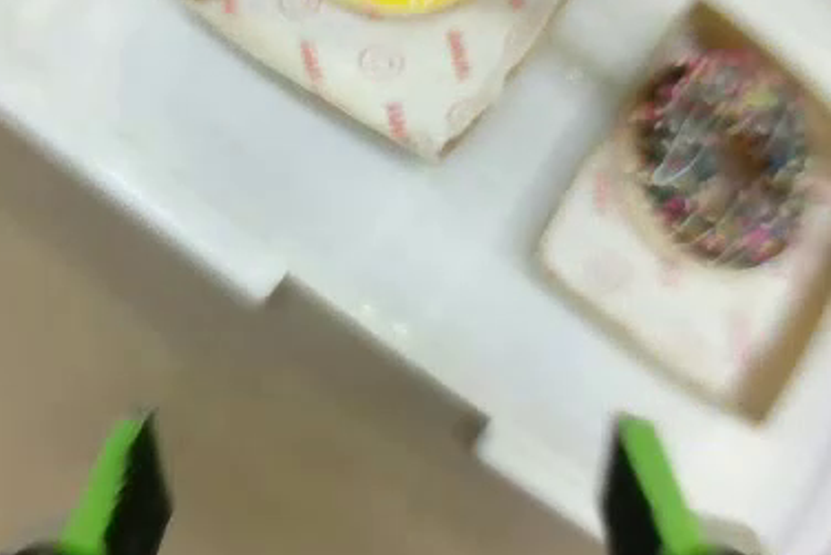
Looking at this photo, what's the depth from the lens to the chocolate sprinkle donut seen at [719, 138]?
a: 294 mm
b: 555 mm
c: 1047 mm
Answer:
a
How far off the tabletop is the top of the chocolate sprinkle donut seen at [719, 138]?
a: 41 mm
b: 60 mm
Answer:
a
